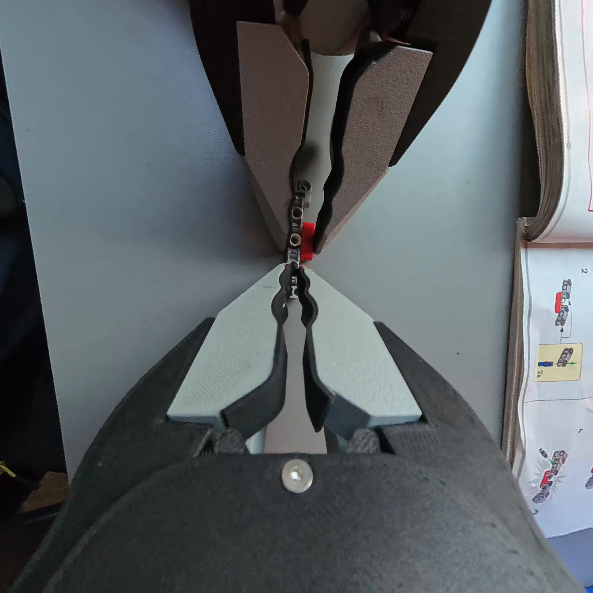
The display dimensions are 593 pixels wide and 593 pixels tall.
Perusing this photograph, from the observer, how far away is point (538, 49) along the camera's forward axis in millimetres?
170

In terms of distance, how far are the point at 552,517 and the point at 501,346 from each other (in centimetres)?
16.3

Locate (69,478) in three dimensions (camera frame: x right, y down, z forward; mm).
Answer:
(-141, 113, 163)

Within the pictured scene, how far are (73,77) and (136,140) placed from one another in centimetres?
4.1

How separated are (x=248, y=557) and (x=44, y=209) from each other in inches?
7.48

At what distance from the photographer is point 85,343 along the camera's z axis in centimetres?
15.6

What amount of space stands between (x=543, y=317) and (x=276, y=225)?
0.684ft

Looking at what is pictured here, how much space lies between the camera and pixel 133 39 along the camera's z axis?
14.2 cm

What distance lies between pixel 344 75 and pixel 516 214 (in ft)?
0.561

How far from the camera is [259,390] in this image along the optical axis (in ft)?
0.229

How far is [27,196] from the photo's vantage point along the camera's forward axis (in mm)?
143

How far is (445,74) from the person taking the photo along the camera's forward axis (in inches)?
3.70

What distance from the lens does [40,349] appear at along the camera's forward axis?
0.735 feet

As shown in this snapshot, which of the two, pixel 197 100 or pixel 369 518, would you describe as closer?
pixel 369 518

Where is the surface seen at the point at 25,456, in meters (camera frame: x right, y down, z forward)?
(-0.261, 0.153, 0.252)

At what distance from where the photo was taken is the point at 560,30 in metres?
0.158

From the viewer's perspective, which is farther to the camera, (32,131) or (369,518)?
(32,131)

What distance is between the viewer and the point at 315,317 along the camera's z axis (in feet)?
0.320

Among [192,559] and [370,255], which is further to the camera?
[370,255]

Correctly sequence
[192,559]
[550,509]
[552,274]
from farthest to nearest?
1. [550,509]
2. [552,274]
3. [192,559]

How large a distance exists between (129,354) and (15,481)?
254mm

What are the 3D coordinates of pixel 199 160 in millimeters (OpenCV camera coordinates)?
(-58, -80, 154)

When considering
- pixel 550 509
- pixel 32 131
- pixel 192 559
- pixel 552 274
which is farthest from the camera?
pixel 550 509
